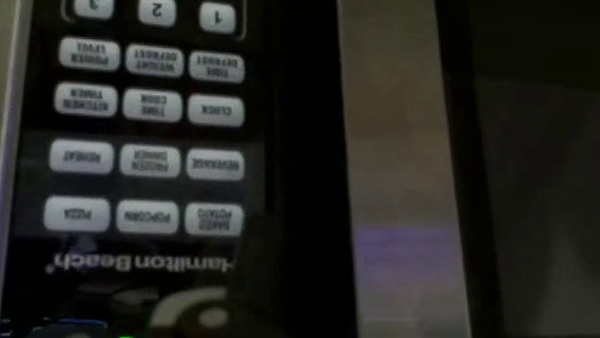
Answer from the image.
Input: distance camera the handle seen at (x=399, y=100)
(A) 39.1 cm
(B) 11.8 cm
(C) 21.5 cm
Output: C
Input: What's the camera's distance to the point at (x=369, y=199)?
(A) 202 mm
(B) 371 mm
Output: A
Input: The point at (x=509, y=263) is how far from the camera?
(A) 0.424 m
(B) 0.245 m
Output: B
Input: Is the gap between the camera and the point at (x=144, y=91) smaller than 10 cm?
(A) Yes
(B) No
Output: B
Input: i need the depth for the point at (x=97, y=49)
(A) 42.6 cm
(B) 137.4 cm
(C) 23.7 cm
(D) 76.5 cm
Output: C
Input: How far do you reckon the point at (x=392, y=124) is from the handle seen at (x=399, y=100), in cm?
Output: 0.8 cm
